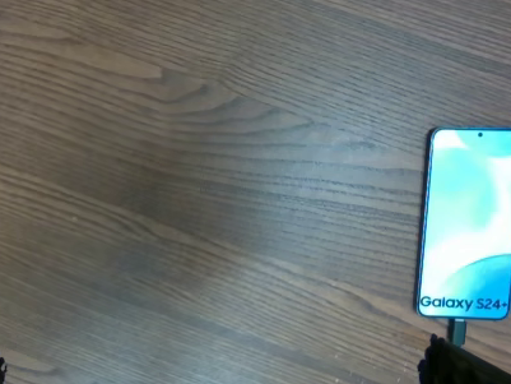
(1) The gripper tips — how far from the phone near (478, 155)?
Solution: Roughly 13.2 inches.
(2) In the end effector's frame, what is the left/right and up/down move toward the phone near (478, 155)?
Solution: Right by 8.8 inches, down by 1.1 inches.
